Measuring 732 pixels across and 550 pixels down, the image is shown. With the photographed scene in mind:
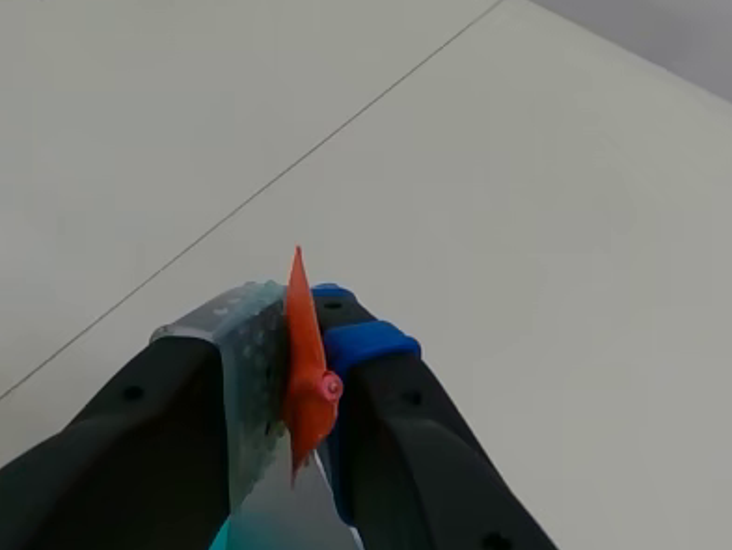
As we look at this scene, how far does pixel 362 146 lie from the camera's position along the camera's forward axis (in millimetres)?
374

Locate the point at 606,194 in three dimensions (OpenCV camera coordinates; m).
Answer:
(0.120, -0.040, 0.365)

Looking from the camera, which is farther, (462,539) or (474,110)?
(474,110)

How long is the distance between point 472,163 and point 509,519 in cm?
31.5

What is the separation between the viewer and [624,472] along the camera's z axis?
0.281 m

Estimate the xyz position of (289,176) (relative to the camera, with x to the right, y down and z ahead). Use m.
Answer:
(-0.037, -0.048, 0.358)

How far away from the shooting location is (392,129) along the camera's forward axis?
0.382 metres

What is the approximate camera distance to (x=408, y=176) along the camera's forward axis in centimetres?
36.4

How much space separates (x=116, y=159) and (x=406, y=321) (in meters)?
0.165

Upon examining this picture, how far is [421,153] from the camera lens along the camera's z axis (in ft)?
1.224

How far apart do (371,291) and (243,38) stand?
0.184 metres

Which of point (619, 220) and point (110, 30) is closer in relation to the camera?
point (619, 220)

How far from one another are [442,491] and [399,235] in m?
0.272

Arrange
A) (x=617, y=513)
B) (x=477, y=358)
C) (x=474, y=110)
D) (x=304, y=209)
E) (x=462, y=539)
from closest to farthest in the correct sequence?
(x=462, y=539)
(x=617, y=513)
(x=477, y=358)
(x=304, y=209)
(x=474, y=110)

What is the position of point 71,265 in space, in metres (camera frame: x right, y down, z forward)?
(-0.129, -0.004, 0.320)

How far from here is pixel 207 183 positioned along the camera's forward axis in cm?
35.3

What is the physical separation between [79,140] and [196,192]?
0.070 metres

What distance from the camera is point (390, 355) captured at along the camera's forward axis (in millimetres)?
104

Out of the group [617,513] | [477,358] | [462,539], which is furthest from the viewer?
[477,358]

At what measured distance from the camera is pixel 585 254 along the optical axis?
343 mm

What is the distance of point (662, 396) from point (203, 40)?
30.3 centimetres

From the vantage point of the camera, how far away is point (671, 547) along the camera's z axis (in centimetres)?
26.6

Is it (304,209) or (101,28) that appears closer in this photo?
(304,209)
